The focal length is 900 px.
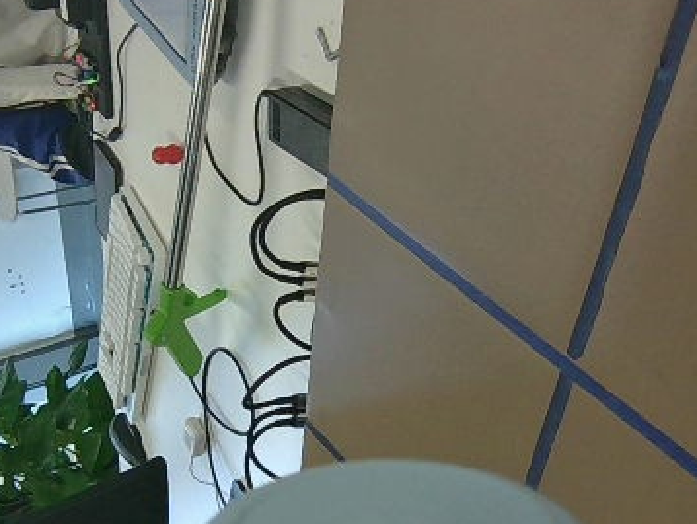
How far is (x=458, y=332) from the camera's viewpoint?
0.577m

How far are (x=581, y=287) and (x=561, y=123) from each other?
8.5 centimetres

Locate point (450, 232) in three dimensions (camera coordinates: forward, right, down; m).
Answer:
(0.558, 0.062, -0.017)

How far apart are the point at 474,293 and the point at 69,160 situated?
3.934 feet

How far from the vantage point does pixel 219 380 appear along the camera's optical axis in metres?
1.120

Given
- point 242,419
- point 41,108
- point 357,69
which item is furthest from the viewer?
point 41,108

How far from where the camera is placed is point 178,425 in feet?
4.268

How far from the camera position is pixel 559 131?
469 mm

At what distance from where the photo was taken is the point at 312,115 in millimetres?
739

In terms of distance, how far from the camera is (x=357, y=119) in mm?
610

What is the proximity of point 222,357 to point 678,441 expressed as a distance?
71.2 cm

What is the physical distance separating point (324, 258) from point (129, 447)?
94.9cm

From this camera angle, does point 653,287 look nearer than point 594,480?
Yes

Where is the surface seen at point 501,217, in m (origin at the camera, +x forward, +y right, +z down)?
(0.518, 0.085, -0.025)

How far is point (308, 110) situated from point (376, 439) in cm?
27.3

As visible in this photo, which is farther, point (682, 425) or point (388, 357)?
point (388, 357)

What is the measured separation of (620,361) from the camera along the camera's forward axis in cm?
47.2

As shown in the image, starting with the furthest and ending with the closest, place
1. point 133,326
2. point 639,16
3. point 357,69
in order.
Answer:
1. point 133,326
2. point 357,69
3. point 639,16

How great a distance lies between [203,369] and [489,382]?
65.0 centimetres

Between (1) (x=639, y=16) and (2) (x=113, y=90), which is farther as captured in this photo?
(2) (x=113, y=90)

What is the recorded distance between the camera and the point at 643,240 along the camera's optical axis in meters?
0.442

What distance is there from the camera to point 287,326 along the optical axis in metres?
0.885

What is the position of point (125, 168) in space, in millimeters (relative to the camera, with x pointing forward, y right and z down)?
(1197, -297, -125)
